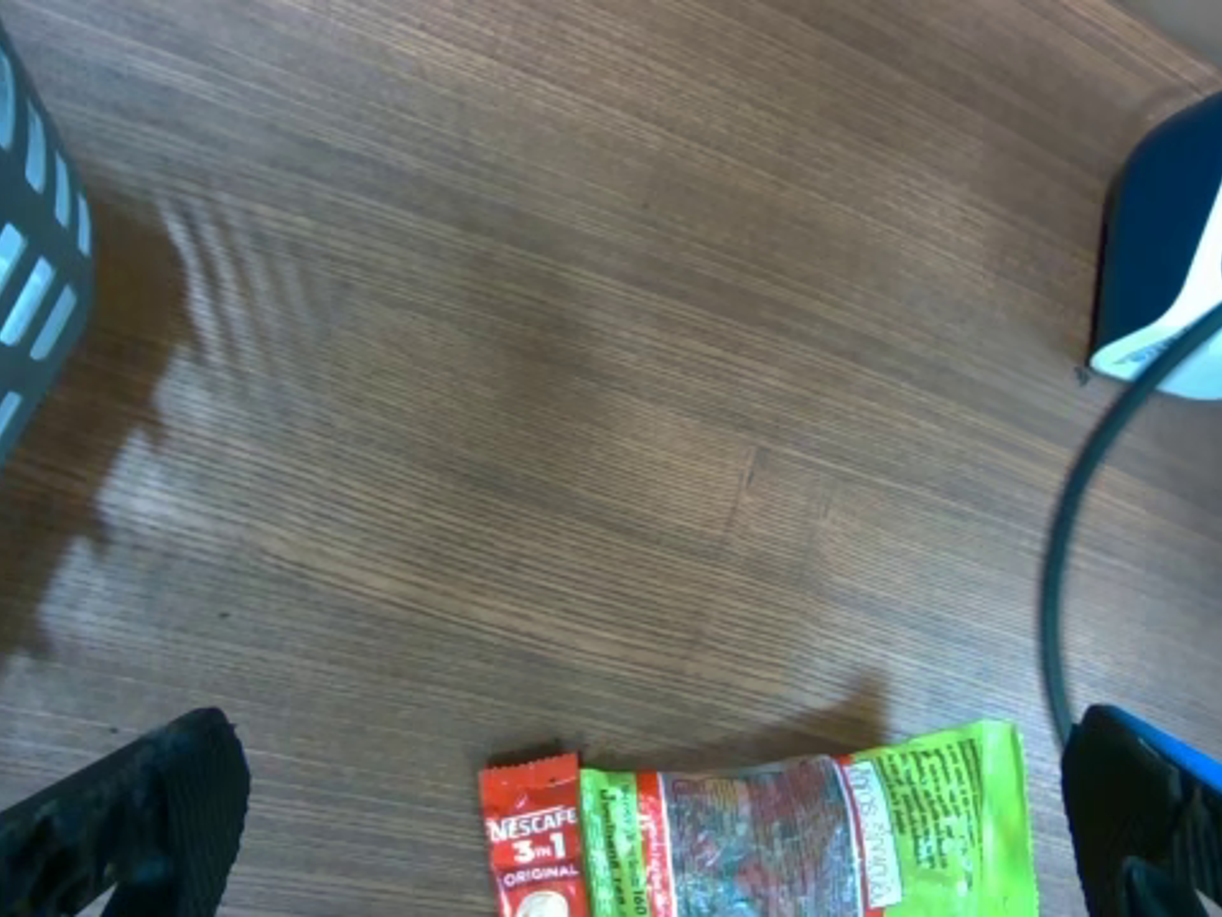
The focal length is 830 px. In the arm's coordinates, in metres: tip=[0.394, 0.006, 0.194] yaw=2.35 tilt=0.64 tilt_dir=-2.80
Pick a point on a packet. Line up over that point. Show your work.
Packet: at (879, 831)
Going straight down, the gripper lands at: (480, 621)
Error right in the image ≈ 0.134 m
Error up in the image ≈ -0.072 m
Image right, in the arm's axes = (cos(yaw), sin(yaw)) = (cos(2.35), sin(2.35)) = (-0.703, 0.711)
Image up, in the arm's axes = (-sin(yaw), cos(yaw)) = (-0.711, -0.703)
Move = error right * image right + error up * image up = 0.134 * (-0.703, 0.711) + (-0.072) * (-0.711, -0.703) = (-0.043, 0.146) m
Goal = tip + move = (0.394, 0.006) + (-0.043, 0.146) = (0.351, 0.152) m
Length of the move = sqrt((-0.043)^2 + 0.146^2) = 0.152 m
Lined up before the move (within 0.02 m)? 0.152 >= 0.02, so no
